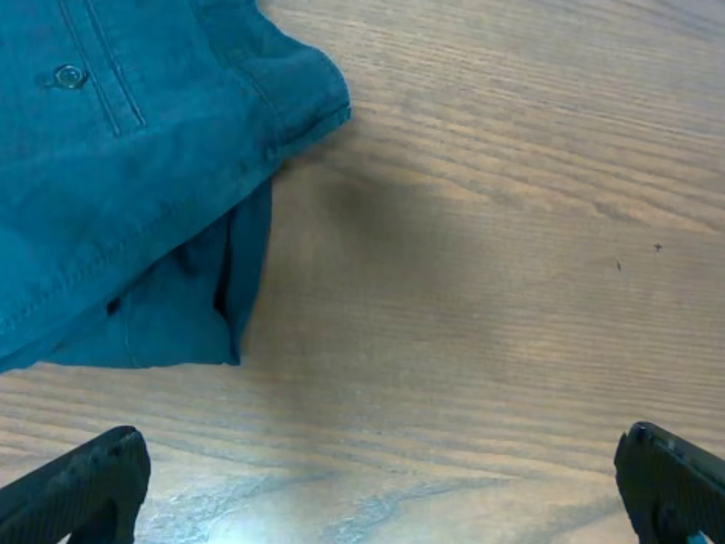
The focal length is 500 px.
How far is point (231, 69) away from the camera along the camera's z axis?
10.46 inches

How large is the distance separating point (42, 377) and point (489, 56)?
375 mm

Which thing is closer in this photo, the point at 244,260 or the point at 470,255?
the point at 244,260

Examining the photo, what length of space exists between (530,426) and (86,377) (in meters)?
0.262

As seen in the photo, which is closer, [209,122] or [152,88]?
[209,122]

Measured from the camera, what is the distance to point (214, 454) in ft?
0.916

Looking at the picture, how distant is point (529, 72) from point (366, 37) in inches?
5.17

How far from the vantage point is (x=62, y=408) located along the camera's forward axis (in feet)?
0.910

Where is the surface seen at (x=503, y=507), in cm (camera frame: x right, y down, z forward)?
(8.3, 13.9, 28.8)

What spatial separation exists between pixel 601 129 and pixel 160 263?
33.2 centimetres

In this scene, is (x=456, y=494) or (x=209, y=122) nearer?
(x=209, y=122)

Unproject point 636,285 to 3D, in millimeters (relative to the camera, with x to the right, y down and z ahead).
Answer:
(194, 9, 344)

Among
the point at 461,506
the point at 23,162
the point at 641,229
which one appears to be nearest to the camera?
the point at 23,162

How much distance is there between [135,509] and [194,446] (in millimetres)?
199

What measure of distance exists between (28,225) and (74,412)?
0.386 ft

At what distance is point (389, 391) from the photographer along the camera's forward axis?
11.85 inches

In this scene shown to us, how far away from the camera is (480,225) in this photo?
0.343 metres

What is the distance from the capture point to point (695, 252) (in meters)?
0.358

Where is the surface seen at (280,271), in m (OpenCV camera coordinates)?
(-0.051, 0.000, 0.316)

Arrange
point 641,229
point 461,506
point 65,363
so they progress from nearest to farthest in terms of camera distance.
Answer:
1. point 65,363
2. point 461,506
3. point 641,229

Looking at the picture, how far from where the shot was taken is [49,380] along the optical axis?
281 millimetres

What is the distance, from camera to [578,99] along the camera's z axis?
388 millimetres

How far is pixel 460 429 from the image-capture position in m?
0.299
